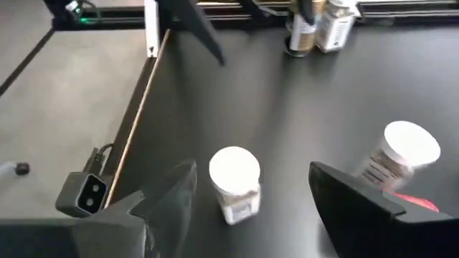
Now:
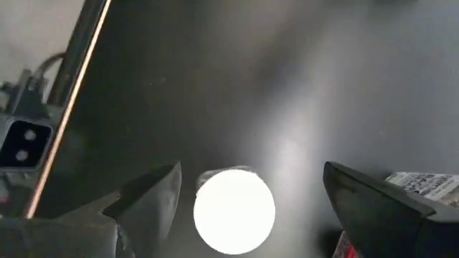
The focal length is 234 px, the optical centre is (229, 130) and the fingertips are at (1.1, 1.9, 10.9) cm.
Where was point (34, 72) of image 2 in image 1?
[98, 151]
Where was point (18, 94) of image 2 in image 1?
[90, 162]
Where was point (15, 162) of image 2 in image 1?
[86, 206]
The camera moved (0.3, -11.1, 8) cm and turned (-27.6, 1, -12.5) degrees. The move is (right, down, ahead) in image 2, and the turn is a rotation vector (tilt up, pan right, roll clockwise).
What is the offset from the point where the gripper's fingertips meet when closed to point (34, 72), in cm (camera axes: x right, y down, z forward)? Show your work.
Match in image 1: (98, 151)
Lens distortion: small
Without the rotation = (98, 151) rotated by (27.6, -1, 12.5) degrees = (89, -1)
Parallax in y = -1 - 72 = -73 px
Pixels from centre = -1 - 130 = -131 px
Depth = (focal length * move down - pixels from centre * move ahead) / parallax = (234 * (-11.1) - (-131) * 8) / (-73) = (-2597.4 - (-1048)) / (-73) = -1549.4 / (-73) = 21.2 cm
Right of the camera ≈ -17.9 cm
Down from the camera ≈ -5.3 cm
From the fingertips = (right, down, depth) - fingertips = (-17.9, -5.3, 21.2) - (1.1, 1.9, 10.9) = (-19.0, -7.2, 10.3) cm
Would closing now pinch that exact spot? no
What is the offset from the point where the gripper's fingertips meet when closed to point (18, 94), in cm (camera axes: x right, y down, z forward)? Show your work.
Match in image 1: (90, 162)
Lens distortion: small
Without the rotation = (90, 162) rotated by (27.6, -1, 12.5) degrees = (81, 10)
Parallax in y = 10 - 94 = -84 px
Pixels from centre = 10 - 130 = -120 px
Depth = (focal length * move down - pixels from centre * move ahead) / parallax = (234 * (-11.1) - (-120) * 8) / (-84) = (-2597.4 - (-960)) / (-84) = -1637.4 / (-84) = 19.5 cm
Right of the camera ≈ -17.8 cm
Down from the camera ≈ -3.0 cm
From the fingertips = (right, down, depth) - fingertips = (-17.8, -3.0, 19.5) - (1.1, 1.9, 10.9) = (-18.9, -4.9, 8.6) cm
Would closing now pinch that exact spot? no
